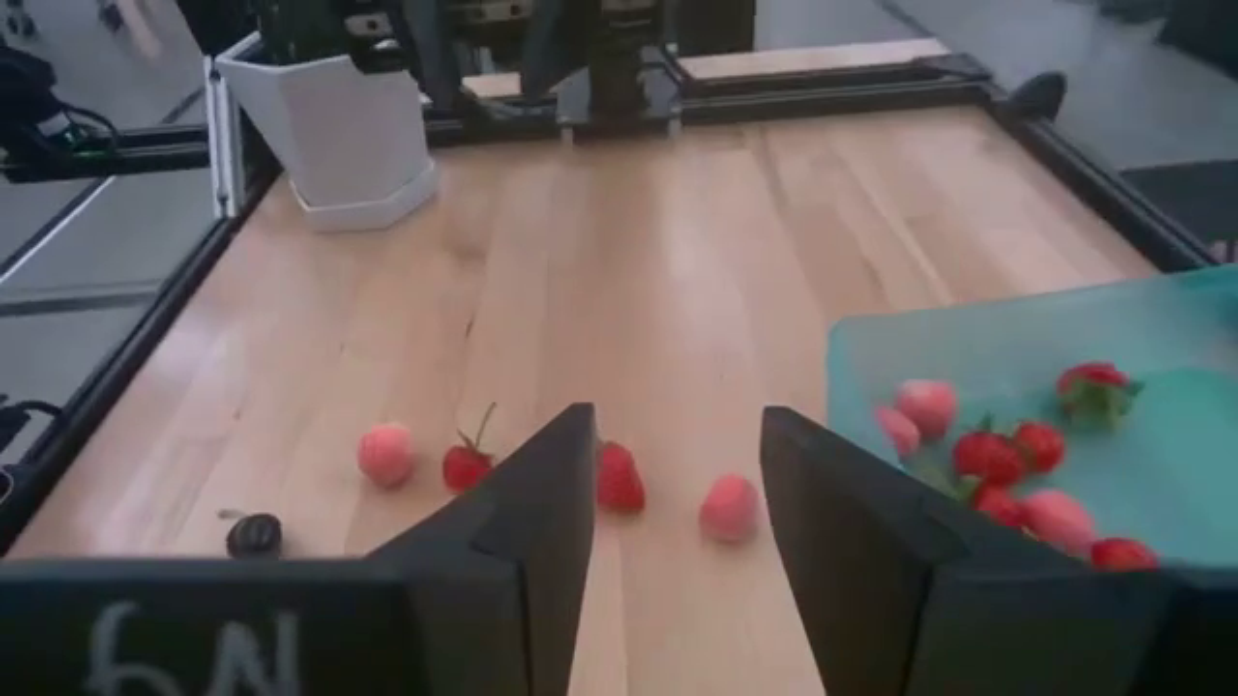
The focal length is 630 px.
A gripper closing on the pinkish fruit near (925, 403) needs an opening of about 2.8 centimeters.
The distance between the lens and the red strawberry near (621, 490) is 31.4 centimeters.
